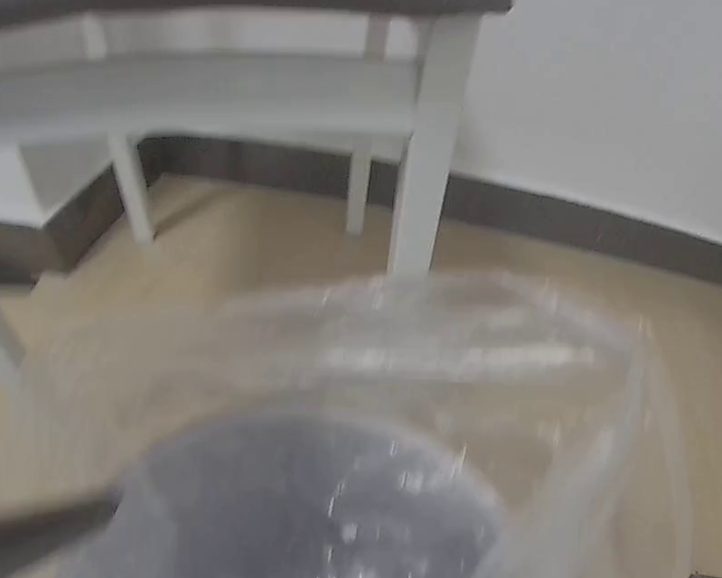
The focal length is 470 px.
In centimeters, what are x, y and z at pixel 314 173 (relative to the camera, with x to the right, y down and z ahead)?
(-8.1, -19.4, 80.0)

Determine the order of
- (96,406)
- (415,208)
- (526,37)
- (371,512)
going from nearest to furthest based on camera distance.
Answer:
(371,512), (415,208), (96,406), (526,37)

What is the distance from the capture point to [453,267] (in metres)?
0.717

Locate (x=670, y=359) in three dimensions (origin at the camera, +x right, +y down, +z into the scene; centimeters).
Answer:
(45.8, 9.8, 59.4)

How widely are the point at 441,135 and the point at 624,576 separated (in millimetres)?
455

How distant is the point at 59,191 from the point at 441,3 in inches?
25.19

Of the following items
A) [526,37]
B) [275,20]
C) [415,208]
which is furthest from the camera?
[275,20]

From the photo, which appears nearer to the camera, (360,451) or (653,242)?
(360,451)

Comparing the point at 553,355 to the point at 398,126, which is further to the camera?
the point at 553,355

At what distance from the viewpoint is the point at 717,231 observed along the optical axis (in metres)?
0.670

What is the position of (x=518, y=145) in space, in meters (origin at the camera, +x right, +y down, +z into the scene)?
(0.234, -0.226, 0.688)

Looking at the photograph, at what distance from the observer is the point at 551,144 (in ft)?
2.203

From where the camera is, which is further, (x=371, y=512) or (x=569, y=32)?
(x=569, y=32)

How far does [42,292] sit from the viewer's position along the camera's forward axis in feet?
2.120

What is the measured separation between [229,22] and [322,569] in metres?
0.720

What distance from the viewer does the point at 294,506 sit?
0.843ft

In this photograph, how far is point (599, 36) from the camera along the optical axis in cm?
54.8

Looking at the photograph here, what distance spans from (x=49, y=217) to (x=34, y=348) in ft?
0.586

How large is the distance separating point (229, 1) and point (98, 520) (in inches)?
7.87

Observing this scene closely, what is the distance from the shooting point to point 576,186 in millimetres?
705

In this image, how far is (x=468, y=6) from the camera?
197 mm

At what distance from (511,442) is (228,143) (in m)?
0.659

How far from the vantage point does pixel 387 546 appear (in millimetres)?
241
